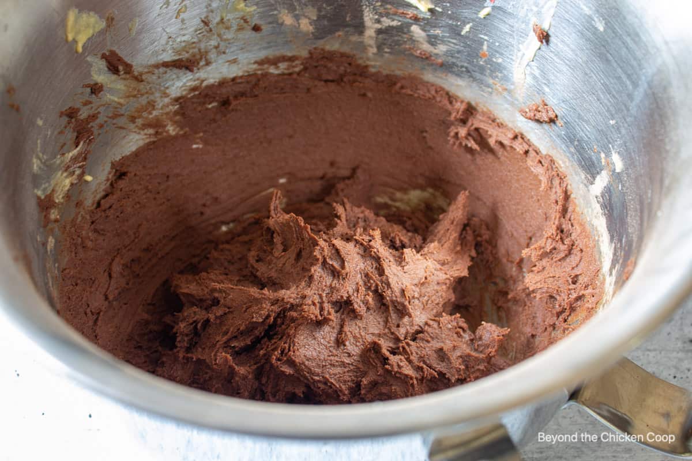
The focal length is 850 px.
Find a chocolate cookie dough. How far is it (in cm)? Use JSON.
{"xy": [327, 241], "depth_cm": 27.4}
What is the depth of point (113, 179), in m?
0.273
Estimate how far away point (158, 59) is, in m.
0.270
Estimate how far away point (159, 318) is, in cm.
28.7
